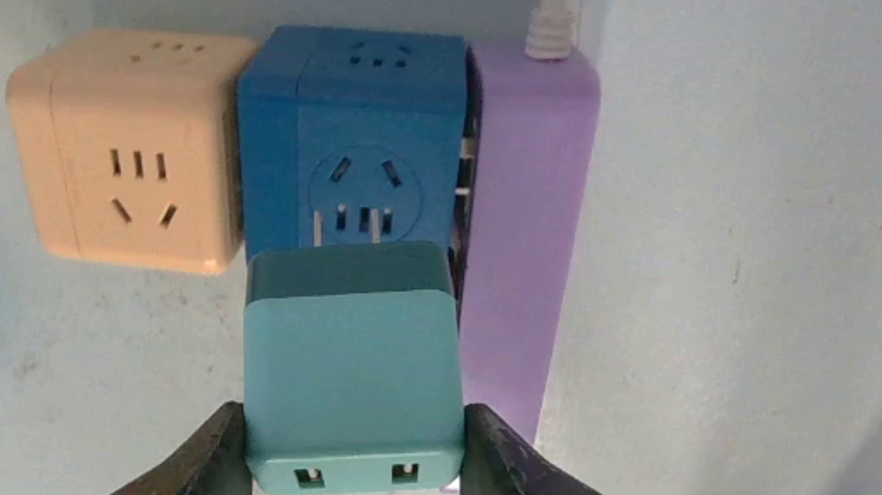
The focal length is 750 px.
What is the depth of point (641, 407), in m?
0.316
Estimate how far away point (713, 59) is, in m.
0.231
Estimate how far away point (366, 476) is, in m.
0.138
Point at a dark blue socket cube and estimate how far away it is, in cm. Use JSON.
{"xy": [354, 138], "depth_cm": 19.3}
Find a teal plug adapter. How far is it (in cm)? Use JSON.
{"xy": [352, 368], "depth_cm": 13.8}
